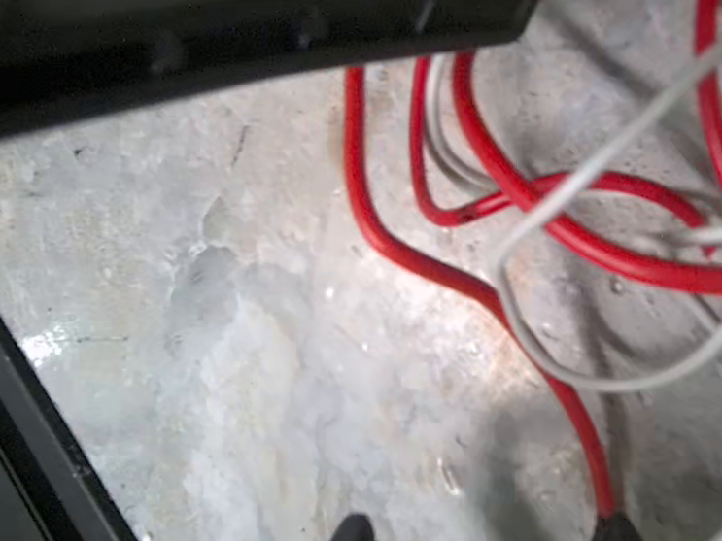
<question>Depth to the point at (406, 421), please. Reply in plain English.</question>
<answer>Looking through the camera, the point at (406, 421) is about 126 millimetres away.</answer>
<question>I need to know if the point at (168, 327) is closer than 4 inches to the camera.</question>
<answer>Nope.</answer>
